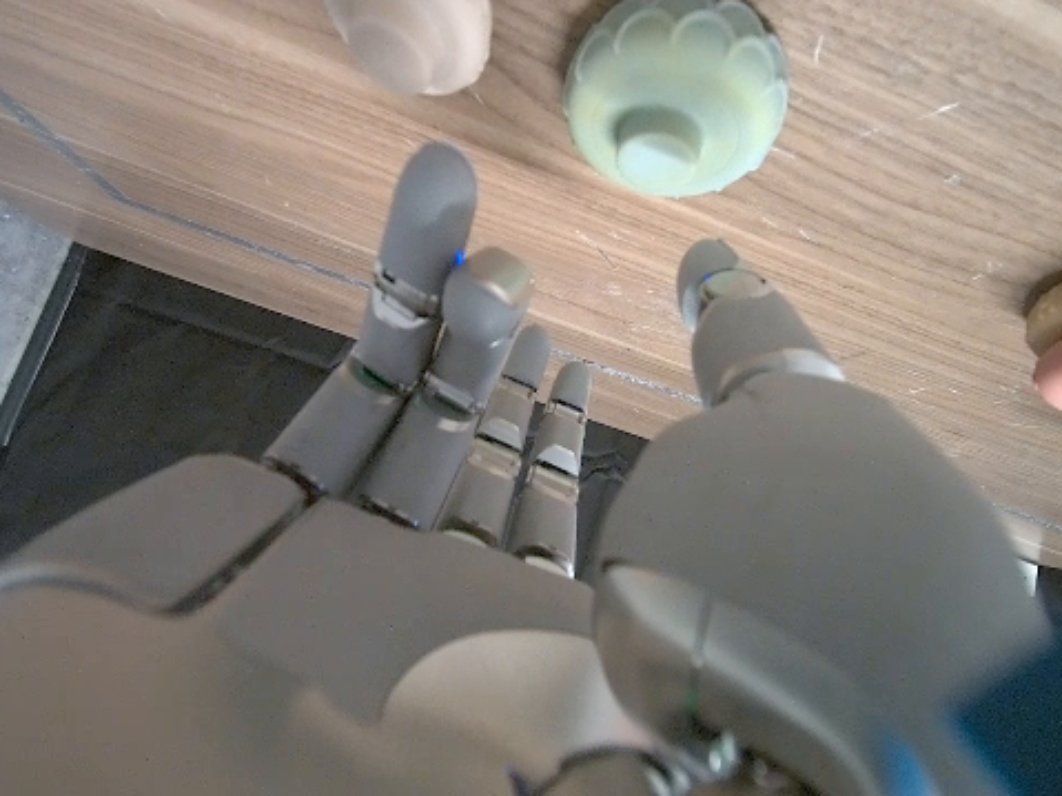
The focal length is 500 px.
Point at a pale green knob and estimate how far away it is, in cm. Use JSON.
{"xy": [675, 83], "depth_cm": 13.2}
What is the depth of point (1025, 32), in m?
0.114
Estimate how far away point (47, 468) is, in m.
0.628
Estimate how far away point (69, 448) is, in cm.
63.2
